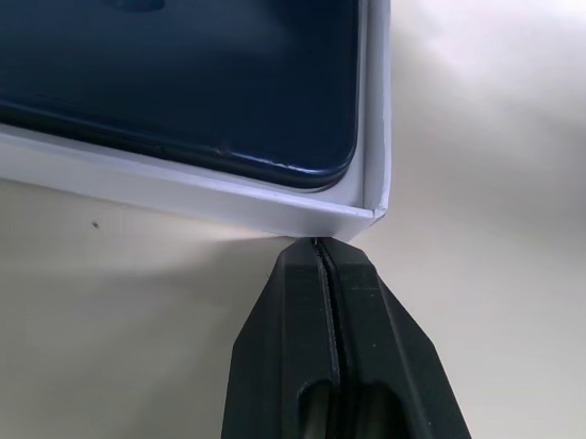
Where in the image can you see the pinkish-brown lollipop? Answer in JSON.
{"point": null}
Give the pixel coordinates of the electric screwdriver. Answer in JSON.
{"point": null}
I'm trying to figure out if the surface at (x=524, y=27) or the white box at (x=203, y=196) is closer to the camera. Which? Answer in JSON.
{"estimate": "white box at (x=203, y=196)"}
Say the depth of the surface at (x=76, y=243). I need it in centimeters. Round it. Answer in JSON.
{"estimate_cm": 9}
